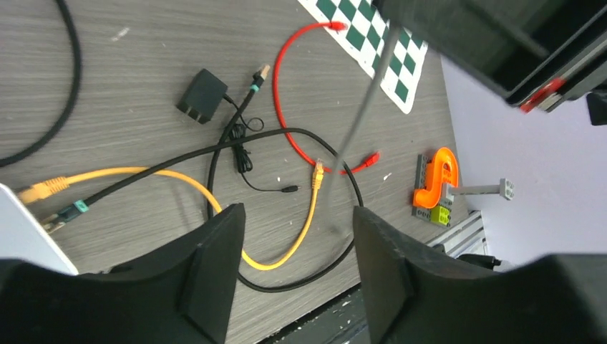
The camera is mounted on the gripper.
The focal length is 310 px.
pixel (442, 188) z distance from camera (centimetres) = 62.5
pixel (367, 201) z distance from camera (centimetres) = 52.7
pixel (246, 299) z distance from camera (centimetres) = 37.6
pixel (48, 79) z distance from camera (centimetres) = 27.7
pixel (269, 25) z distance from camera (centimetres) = 43.4
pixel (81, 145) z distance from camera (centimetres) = 28.8
